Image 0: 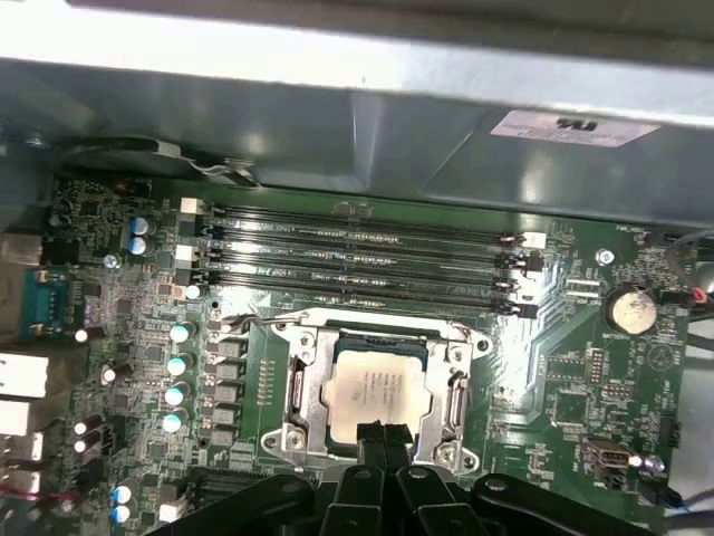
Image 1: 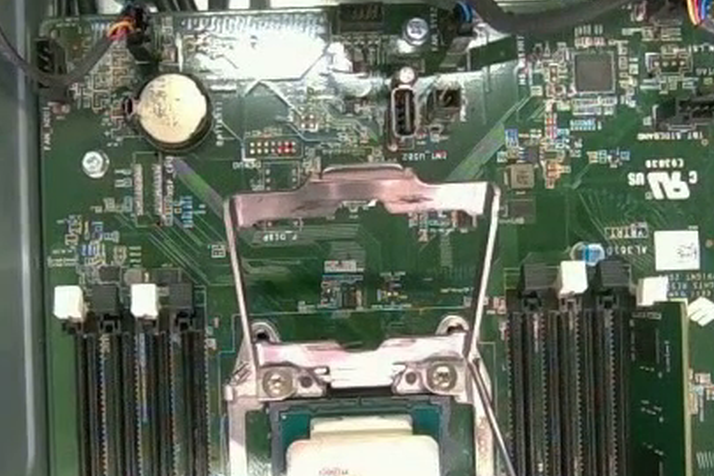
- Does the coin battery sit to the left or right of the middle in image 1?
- left
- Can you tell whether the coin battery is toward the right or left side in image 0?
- right
